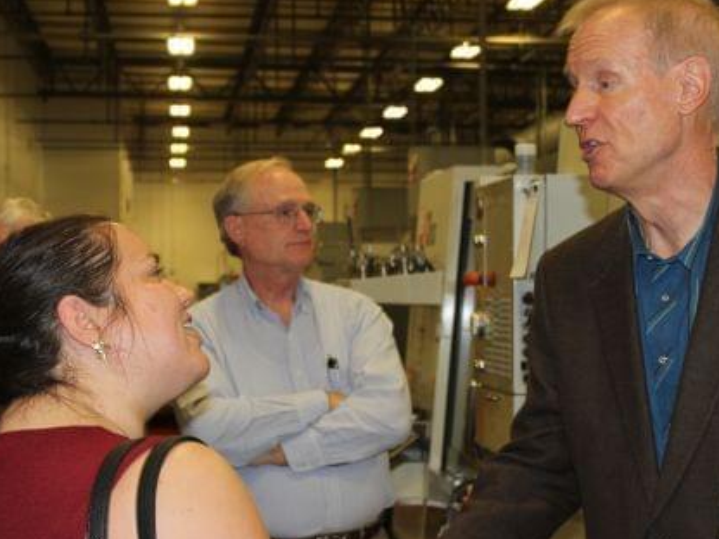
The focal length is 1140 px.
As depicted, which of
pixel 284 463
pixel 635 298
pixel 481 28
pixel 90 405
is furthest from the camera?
pixel 481 28

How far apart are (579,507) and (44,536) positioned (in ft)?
3.93

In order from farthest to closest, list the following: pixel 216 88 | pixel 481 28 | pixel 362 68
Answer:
pixel 216 88, pixel 362 68, pixel 481 28

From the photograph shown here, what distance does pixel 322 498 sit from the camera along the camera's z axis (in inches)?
121

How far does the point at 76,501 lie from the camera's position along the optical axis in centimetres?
142

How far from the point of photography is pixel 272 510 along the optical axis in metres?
3.07

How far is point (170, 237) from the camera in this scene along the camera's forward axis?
23542 millimetres

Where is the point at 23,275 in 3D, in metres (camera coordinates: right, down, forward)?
(-0.48, 0.01, 1.66)

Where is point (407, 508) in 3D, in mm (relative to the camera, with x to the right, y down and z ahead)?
(186, 936, 4457)

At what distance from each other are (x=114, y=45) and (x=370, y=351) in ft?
52.6

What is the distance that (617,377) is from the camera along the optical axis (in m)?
1.98

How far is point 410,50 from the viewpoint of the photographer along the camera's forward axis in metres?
14.6

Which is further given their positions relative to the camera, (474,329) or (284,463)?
(474,329)

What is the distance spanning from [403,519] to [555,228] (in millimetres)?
1689

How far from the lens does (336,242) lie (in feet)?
37.6

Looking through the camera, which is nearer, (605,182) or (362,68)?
(605,182)

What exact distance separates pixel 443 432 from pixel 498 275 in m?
0.87

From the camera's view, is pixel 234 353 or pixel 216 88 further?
pixel 216 88

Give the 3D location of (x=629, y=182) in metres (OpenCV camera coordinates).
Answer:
(0.49, -0.16, 2.05)

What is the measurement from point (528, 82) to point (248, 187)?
1643 centimetres

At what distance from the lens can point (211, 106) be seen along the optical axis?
21722 millimetres

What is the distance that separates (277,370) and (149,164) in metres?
21.7

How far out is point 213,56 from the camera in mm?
17623
